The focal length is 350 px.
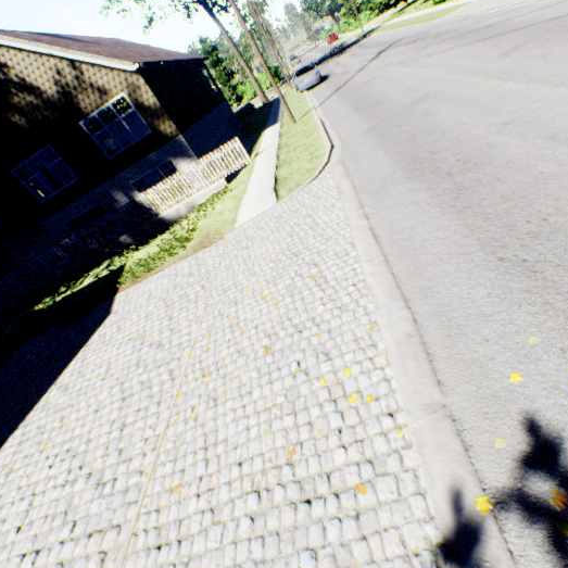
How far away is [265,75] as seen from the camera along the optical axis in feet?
167

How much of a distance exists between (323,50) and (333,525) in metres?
79.4

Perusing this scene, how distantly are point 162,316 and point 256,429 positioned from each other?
4.66 metres

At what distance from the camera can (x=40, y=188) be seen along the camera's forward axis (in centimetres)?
2140

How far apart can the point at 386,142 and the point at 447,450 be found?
8.03 m

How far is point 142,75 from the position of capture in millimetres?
16236

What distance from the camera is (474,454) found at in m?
2.73

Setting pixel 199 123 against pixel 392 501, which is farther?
pixel 199 123

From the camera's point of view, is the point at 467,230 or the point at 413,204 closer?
the point at 467,230

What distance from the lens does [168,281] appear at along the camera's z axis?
941cm

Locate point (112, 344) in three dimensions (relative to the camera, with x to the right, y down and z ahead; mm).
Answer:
(-3878, 1345, 8148)

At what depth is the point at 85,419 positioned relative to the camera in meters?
6.27

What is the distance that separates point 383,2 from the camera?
41121mm

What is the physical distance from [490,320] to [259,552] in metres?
2.99

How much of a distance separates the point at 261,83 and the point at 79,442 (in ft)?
185

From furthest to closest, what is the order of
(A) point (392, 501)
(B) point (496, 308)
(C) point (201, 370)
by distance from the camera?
1. (C) point (201, 370)
2. (B) point (496, 308)
3. (A) point (392, 501)

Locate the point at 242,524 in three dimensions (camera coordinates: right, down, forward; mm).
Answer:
(-364, 2148, 3288)

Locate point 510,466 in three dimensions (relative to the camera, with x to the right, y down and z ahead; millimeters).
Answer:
(1656, 1318, 2550)

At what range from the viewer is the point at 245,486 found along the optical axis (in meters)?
3.56

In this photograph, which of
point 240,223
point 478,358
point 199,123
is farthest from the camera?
point 199,123

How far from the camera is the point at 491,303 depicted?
3632 millimetres

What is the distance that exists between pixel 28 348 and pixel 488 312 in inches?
509

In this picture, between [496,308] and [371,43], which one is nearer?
[496,308]
